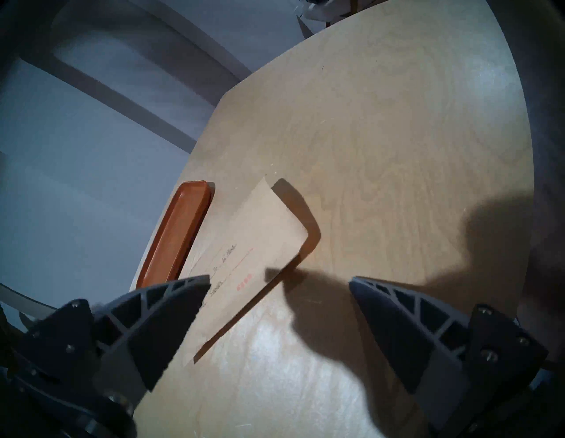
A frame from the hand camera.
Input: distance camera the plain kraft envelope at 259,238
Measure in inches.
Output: 6.4
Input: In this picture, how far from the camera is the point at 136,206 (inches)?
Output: 48.0
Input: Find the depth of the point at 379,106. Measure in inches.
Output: 6.3
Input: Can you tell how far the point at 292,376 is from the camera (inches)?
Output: 4.9
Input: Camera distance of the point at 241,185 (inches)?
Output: 10.5
